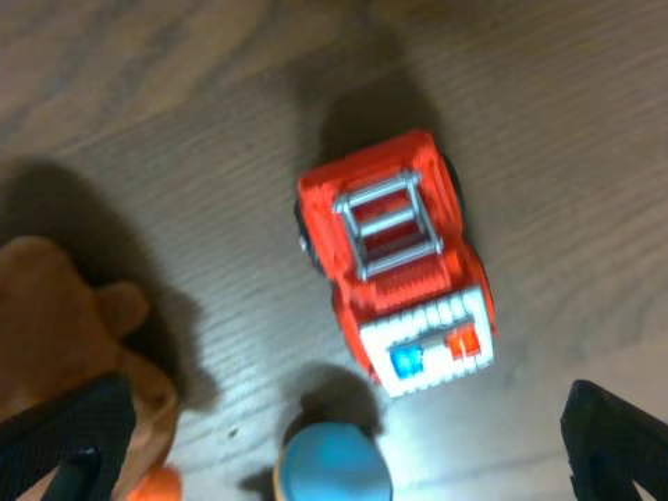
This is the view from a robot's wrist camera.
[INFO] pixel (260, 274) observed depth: 20.6 cm
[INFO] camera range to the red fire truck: 14.2 cm
